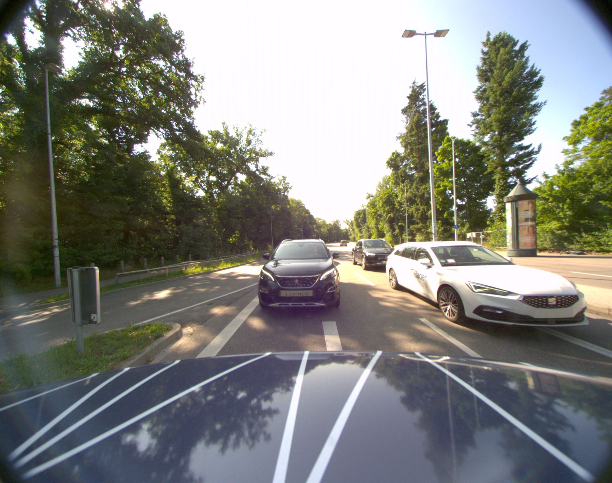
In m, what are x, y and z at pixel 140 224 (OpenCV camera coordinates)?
(-12.63, -1.47, 16.32)

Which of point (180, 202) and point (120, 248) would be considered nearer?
point (120, 248)

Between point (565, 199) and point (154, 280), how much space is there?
27.8 meters

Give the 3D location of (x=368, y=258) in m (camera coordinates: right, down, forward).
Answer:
(3.02, 0.69, 10.50)

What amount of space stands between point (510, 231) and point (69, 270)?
28.6 meters

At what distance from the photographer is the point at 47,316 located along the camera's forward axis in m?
6.09

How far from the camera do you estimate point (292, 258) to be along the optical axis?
22.0 ft

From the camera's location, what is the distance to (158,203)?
19.6 m

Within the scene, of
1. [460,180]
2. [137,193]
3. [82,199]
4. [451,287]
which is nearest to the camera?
[451,287]

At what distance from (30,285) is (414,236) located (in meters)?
48.1

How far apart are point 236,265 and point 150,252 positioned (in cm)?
730

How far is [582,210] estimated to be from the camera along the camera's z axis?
1546 centimetres

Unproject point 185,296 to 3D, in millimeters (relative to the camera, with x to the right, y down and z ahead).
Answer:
(-4206, 1833, 7437)

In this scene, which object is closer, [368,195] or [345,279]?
[345,279]

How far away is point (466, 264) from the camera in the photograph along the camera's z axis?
5289mm

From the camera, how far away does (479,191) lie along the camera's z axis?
2872cm

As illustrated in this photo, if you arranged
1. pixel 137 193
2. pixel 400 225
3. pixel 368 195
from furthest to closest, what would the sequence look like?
pixel 368 195 → pixel 400 225 → pixel 137 193

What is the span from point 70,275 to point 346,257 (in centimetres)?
1926

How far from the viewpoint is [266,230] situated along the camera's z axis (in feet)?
144

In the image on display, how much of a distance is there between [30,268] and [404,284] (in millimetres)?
15989

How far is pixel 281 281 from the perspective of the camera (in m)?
4.21

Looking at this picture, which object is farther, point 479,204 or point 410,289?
point 479,204

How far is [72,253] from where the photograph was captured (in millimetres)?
11513
